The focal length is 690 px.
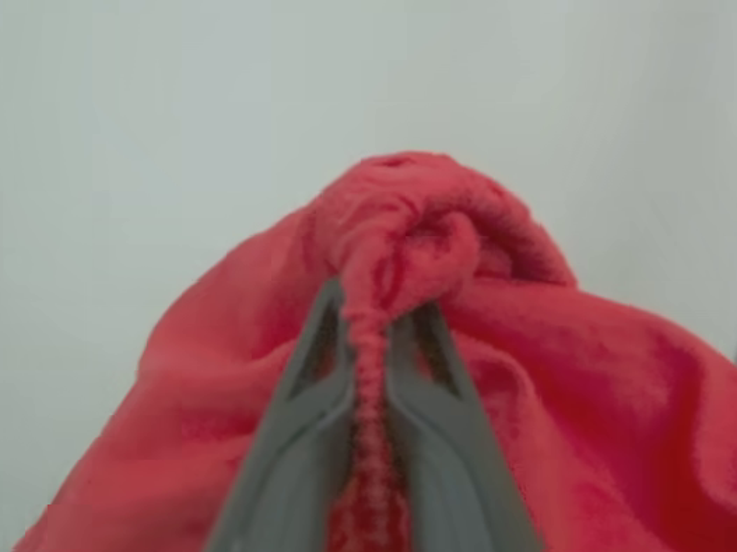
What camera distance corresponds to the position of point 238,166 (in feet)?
1.696

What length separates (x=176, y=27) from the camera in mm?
456

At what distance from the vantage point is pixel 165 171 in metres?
0.485

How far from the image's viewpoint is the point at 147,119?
1.527 ft

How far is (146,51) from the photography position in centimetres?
44.9

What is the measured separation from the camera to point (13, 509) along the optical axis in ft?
1.629

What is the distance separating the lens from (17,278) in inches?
17.55

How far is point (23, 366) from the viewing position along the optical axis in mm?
467

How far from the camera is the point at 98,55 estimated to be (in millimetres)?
433
